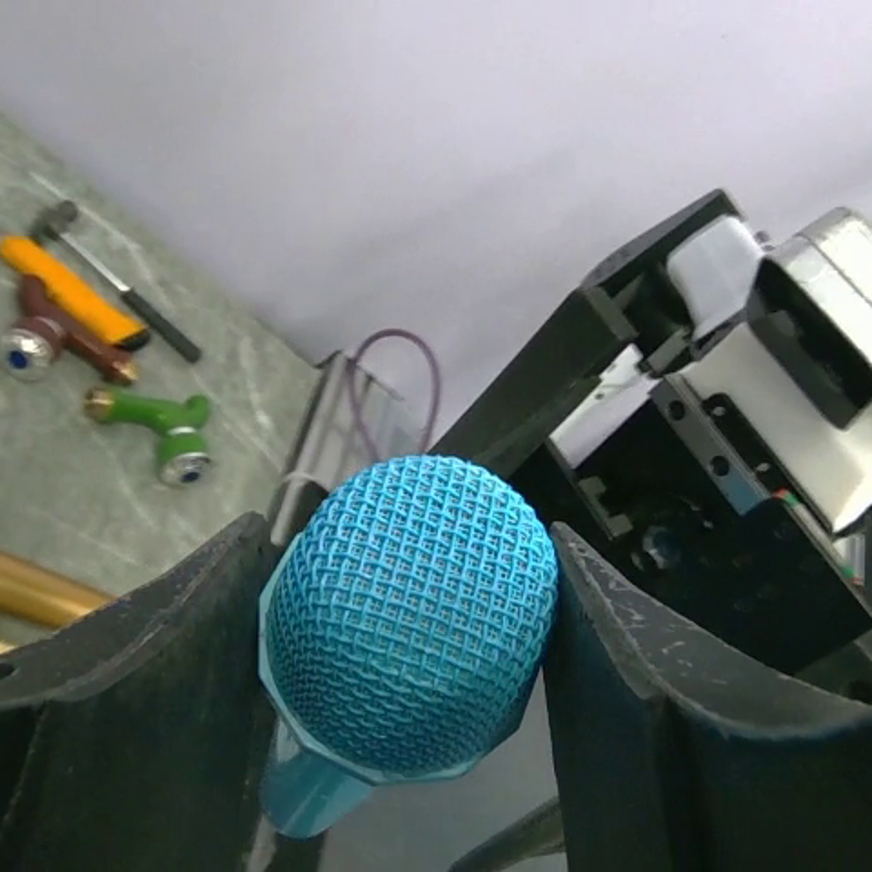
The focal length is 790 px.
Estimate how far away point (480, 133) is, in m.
0.667
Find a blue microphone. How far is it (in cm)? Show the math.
Pixel: (409, 594)
Endpoints: (408, 456), (408, 780)
Apparent size = 780 − 456 = 324 px
Physical size ≈ 4.9 cm
Depth = focal length × physical size ÷ apparent size = 790 × 4.9 ÷ 324 = 11.9 cm
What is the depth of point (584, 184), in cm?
68.7
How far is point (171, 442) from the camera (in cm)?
59.3
